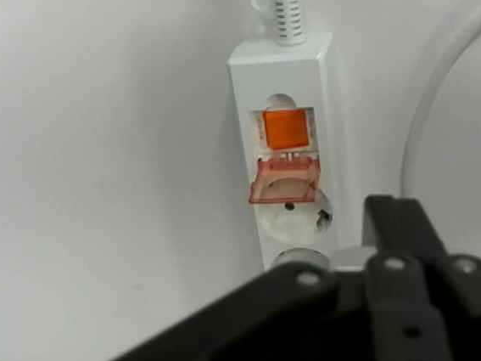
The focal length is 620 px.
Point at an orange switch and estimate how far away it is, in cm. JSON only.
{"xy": [285, 122], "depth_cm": 30.9}
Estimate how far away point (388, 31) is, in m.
0.320
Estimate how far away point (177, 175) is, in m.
0.381
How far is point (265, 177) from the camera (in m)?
0.317
